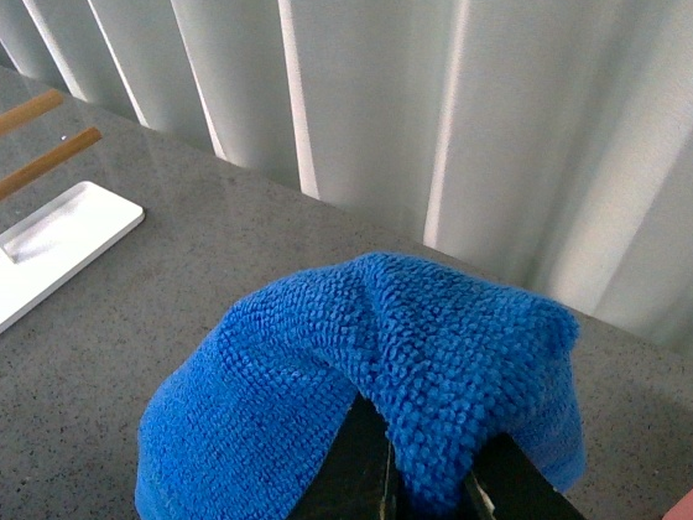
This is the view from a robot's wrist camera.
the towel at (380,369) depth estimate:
8.0 cm
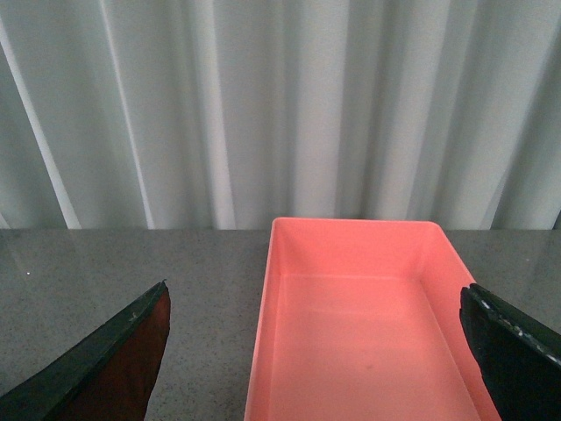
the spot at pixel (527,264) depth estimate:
58.1 cm
